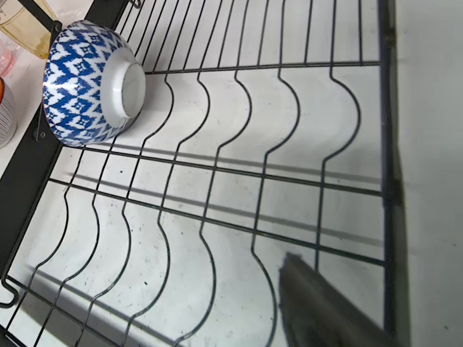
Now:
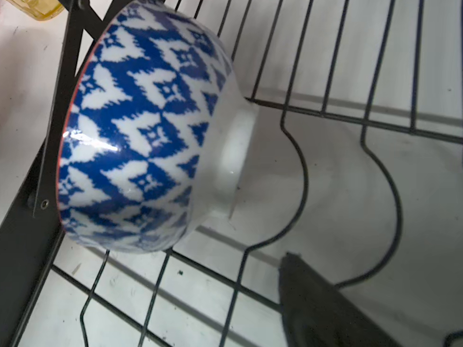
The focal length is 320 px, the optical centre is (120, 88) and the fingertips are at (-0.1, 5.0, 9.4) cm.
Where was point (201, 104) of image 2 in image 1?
[101, 55]
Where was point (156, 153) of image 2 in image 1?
[81, 73]
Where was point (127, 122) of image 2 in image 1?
[68, 62]
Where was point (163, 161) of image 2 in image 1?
[84, 77]
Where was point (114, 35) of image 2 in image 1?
[65, 32]
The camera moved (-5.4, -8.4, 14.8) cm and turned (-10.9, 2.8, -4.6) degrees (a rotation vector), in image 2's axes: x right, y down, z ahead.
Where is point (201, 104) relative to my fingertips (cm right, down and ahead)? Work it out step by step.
In image 1: (101, 55)
Lens distortion: small
With the camera's turn undone = (101, 55) rotated by (10.9, -2.8, 4.6) degrees = (90, -11)
Shift in y = -11 - 104 = -115 px
Pixels from centre = -11 - 88 = -99 px
Depth = (focal length * move down - pixels from centre * move ahead) / shift = (320 * (-8.4) - (-99) * 14.8) / (-115) = (-2688 - (-1465.2)) / (-115) = -1222.8 / (-115) = 10.6 cm
Right of the camera = (x - centre x) * depth / focal length = (201 - 120) * 10.6 / 320 = 2.7 cm
Down from the camera = (y - centre y) * depth / focal length = (104 - 88) * 10.6 / 320 = 0.5 cm
From the fingertips = (right, down, depth) - fingertips = (2.7, 0.5, 10.6) - (-0.1, 5.0, 9.4) = (2.8, -4.5, 1.2) cm
Between the fingers? no
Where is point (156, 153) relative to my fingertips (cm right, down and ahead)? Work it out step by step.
In image 1: (81, 73)
Lens distortion: small
With the camera's turn undone = (81, 73) rotated by (10.9, -2.8, 4.6) degrees = (68, 7)
Shift in y = 7 - 153 = -146 px
Pixels from centre = 7 - 88 = -81 px
Depth = (focal length * move down - pixels from centre * move ahead) / shift = (320 * (-8.4) - (-81) * 14.8) / (-146) = (-2688 - (-1198.8)) / (-146) = -1489.2 / (-146) = 10.2 cm
Right of the camera: about 1.2 cm
Down from the camera: about 1.9 cm
From the fingertips = (right, down, depth) - fingertips = (1.2, 1.9, 10.2) - (-0.1, 5.0, 9.4) = (1.3, -3.1, 0.8) cm
Between the fingers? no
